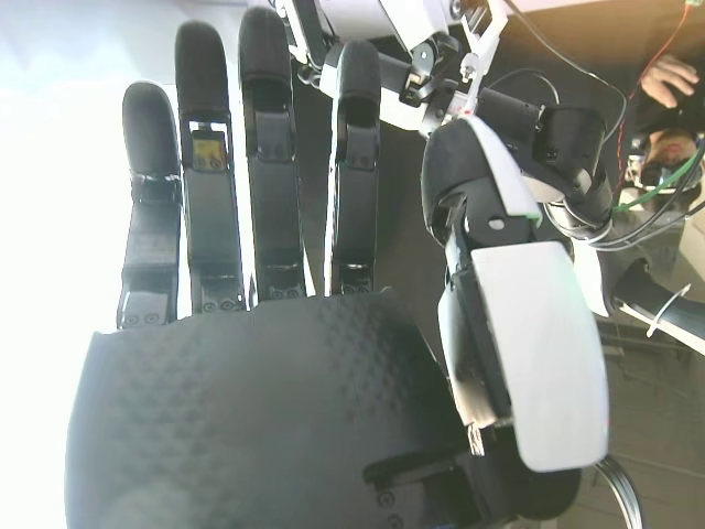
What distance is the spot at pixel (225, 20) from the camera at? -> Somewhere near 51.5 centimetres.
